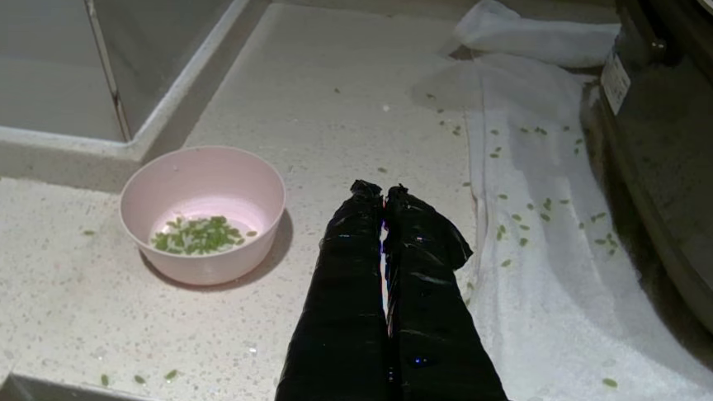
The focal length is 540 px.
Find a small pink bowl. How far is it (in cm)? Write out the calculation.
Pixel: (202, 181)
Edges: (120, 216), (280, 216)
Apparent size = 280 - 120 = 160 px
Actual size ≈ 11.8 cm
Depth = focal length * actual size / apparent size = 540 * 11.8 / 160 = 39.8 cm
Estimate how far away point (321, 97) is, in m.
0.576
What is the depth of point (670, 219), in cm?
35.9
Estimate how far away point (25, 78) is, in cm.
40.7
